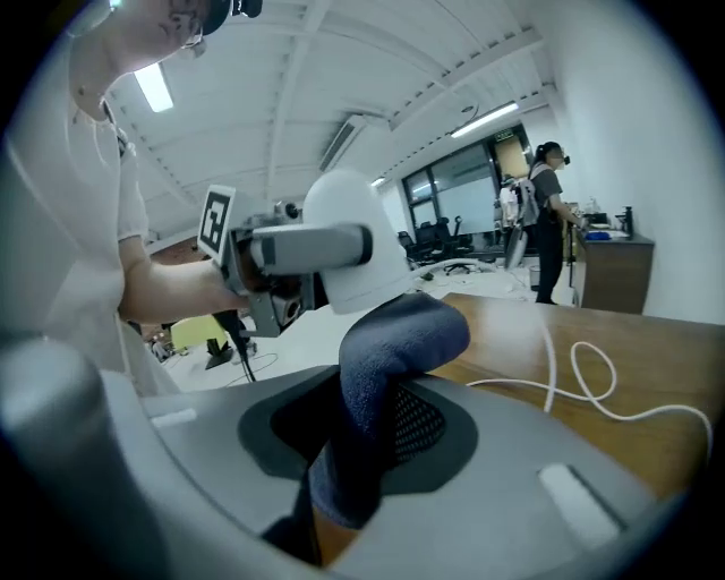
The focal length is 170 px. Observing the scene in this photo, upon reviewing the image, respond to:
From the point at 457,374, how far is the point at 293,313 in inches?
10.37

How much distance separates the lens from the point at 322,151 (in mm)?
2739

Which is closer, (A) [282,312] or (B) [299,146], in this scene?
(A) [282,312]

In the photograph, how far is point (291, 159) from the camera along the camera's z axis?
268.3 centimetres

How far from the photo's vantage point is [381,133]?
2.219 metres

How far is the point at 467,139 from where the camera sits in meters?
2.701

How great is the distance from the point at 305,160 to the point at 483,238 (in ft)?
13.825

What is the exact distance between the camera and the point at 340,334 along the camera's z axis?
82.26 inches

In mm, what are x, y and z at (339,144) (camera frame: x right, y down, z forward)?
(-377, -2177, 2218)

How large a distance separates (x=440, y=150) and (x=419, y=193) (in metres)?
1.322

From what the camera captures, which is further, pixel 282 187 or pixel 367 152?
pixel 282 187

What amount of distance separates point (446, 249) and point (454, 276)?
1.859ft

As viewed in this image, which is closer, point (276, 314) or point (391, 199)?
point (276, 314)

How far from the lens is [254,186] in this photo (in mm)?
3068

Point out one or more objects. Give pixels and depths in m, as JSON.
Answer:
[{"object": "folded cloth", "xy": [380, 386], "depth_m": 0.082}]

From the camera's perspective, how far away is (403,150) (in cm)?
323.6

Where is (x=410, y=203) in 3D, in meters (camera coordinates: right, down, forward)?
(1.404, -2.428, 4.752)

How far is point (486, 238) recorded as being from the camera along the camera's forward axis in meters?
3.401
